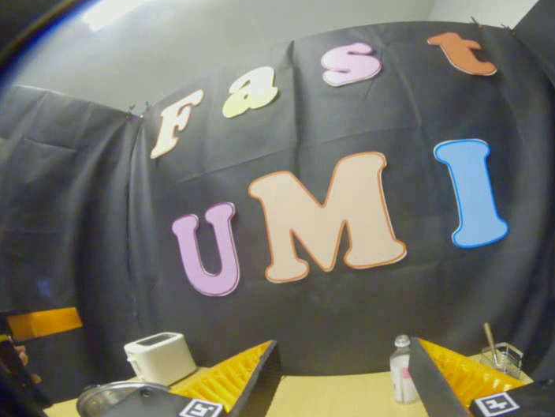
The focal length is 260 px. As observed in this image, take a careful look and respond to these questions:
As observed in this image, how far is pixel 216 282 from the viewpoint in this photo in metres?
0.752

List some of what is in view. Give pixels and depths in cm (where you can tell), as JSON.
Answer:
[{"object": "pot", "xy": [107, 397]}, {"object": "toaster", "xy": [160, 357], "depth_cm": 59.3}, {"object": "clear bottle", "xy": [400, 370]}, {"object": "glass jar", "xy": [504, 355]}]

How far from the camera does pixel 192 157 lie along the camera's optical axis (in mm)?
885

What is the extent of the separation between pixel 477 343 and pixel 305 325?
0.474 meters

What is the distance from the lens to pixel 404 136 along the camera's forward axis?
0.581 meters

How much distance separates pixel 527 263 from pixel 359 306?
46.8 centimetres

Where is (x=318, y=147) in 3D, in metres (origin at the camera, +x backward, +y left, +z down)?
(-0.677, -0.107, -0.193)

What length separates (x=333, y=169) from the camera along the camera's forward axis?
25.42 inches

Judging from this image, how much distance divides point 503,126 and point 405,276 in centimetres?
56.0

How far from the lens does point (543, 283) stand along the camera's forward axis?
13.80 inches

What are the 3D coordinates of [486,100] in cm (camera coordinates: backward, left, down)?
(-48.9, -56.4, -39.5)

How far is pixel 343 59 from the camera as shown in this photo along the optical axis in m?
0.709

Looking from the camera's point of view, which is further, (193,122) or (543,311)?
(193,122)

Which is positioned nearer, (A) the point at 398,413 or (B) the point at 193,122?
(A) the point at 398,413

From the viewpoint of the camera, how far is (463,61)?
52.7cm

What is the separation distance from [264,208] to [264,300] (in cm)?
29.0

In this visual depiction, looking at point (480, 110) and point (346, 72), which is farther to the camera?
point (346, 72)

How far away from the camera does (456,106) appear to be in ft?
1.735
